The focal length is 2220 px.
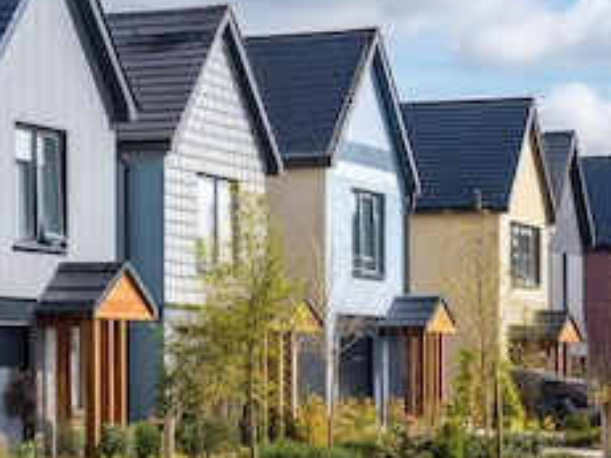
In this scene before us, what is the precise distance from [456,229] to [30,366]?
25500mm

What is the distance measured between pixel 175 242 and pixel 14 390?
6.63 meters

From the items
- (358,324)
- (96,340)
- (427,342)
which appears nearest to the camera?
(96,340)

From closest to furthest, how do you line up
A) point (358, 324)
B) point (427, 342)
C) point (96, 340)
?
point (96, 340) < point (358, 324) < point (427, 342)

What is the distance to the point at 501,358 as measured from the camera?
1752 inches

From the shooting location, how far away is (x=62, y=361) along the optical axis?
36158mm

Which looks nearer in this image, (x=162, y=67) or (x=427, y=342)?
(x=162, y=67)

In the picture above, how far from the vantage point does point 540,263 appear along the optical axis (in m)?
64.2

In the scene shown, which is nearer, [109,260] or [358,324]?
[109,260]

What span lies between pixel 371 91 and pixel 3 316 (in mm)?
18407

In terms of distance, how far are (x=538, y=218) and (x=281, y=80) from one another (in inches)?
621

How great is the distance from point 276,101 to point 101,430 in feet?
50.6

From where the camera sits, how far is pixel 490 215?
58.0 metres

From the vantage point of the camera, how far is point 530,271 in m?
63.5

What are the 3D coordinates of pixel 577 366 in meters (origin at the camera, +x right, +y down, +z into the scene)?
(8.40, 4.26, 69.42)

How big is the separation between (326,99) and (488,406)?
298 inches

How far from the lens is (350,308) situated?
49.3 metres

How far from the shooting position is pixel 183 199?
1600 inches

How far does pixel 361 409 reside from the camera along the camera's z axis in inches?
1828

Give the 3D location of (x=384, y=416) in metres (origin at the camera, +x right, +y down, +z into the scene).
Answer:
(1.83, 4.35, 51.65)

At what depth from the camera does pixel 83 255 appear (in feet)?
120

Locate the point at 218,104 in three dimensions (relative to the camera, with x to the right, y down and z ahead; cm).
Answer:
(-166, -237, 4231)
